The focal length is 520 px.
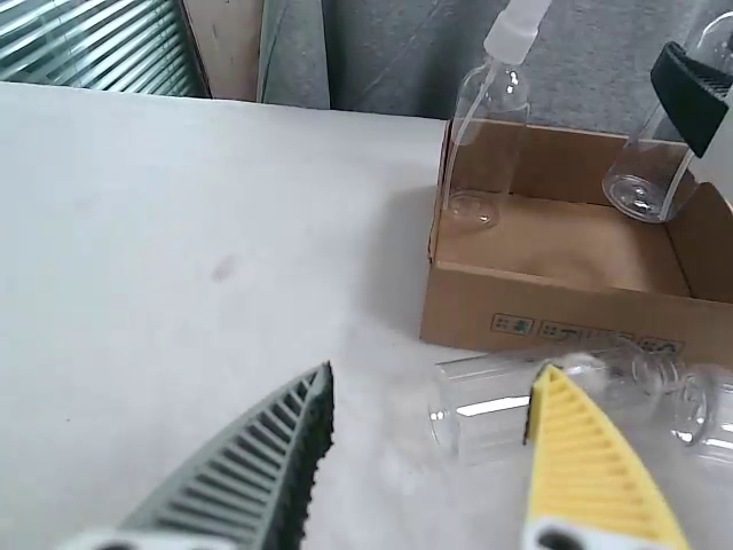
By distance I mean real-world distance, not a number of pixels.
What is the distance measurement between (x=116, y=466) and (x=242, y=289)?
4.83 inches

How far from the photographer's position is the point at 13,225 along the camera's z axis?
0.370 metres

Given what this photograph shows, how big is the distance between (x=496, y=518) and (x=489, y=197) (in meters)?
0.216

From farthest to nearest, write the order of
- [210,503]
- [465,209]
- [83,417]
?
1. [465,209]
2. [83,417]
3. [210,503]

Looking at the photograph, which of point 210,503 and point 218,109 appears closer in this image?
point 210,503

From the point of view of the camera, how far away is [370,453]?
0.818 feet

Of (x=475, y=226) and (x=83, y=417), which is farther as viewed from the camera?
(x=475, y=226)

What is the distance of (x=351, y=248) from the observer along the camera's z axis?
1.177ft

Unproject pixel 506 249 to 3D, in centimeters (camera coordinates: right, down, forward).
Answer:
(9.8, -1.9, 36.6)

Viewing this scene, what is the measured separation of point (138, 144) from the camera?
45.7cm

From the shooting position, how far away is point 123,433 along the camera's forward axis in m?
0.253

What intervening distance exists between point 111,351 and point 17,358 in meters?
0.050

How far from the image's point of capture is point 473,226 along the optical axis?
38.1 cm

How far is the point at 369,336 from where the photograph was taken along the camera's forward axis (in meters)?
0.300

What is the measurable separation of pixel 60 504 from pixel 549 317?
0.244m

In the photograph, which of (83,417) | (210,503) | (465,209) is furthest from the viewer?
(465,209)

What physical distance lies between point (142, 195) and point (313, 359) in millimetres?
212

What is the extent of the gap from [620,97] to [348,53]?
27.0cm

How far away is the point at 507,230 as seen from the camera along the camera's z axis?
1.250 feet

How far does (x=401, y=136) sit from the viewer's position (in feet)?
1.569

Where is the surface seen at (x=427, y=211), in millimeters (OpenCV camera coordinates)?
(45, -49, 395)

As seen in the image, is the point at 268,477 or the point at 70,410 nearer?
the point at 268,477

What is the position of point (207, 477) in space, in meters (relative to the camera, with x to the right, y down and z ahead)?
(-0.027, 0.033, 0.086)
